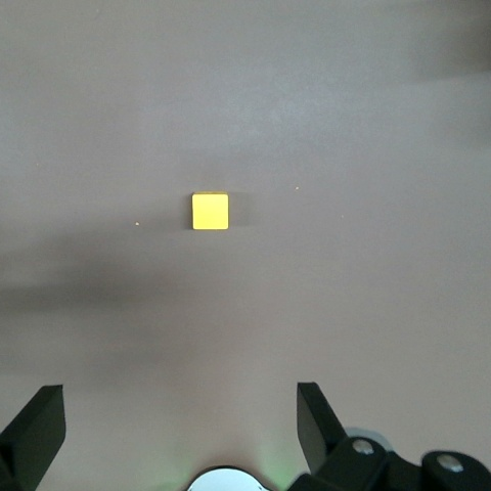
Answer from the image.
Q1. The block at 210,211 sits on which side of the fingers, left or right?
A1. right

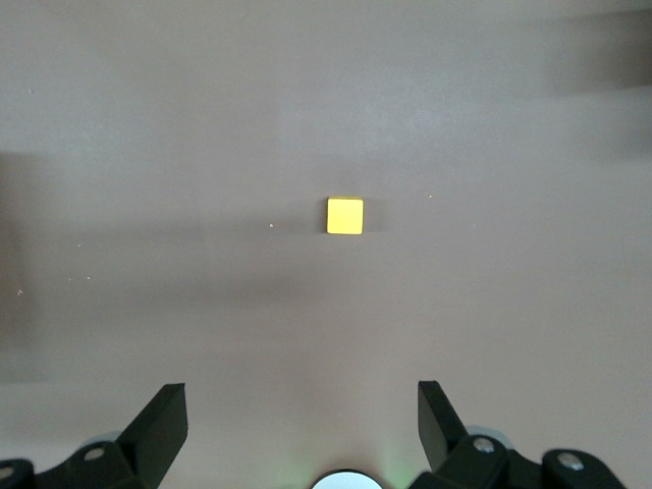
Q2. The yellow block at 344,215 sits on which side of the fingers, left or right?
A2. right

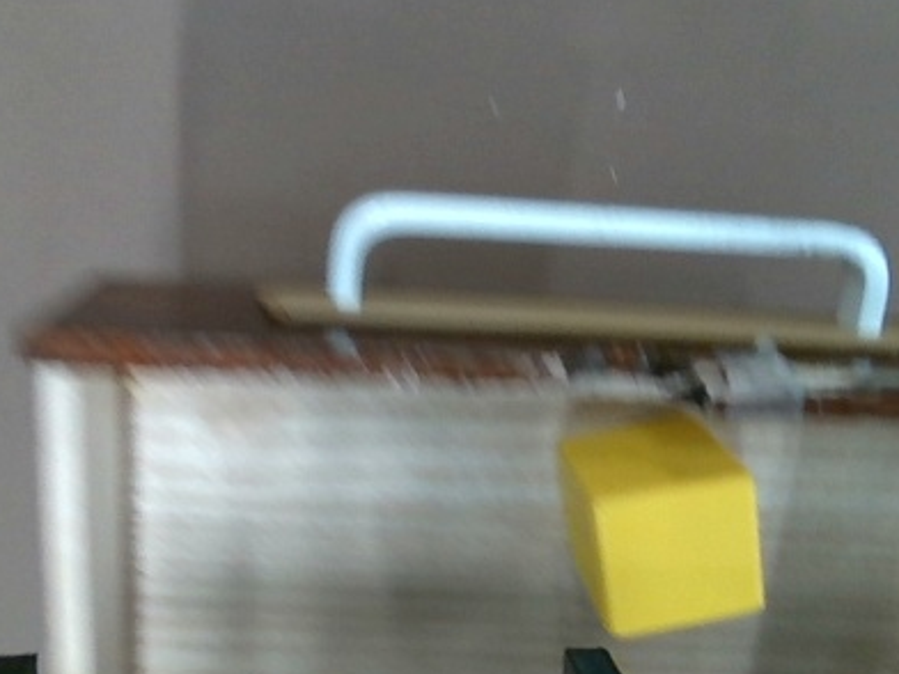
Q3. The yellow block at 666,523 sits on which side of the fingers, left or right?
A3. right

